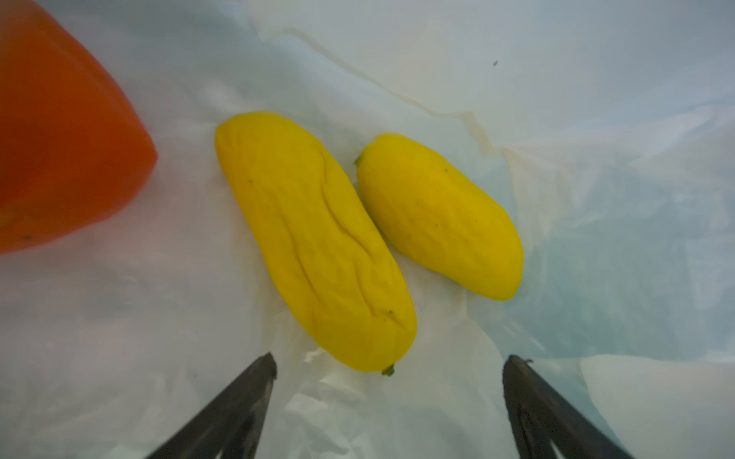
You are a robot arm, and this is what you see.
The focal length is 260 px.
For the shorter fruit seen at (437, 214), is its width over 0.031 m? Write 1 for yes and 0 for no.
1
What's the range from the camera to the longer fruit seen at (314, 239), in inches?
4.1 in.
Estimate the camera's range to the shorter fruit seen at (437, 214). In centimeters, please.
12.9 cm.
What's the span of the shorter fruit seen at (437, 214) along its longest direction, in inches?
4.4 in.
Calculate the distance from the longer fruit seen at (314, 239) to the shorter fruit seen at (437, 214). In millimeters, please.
61 mm.
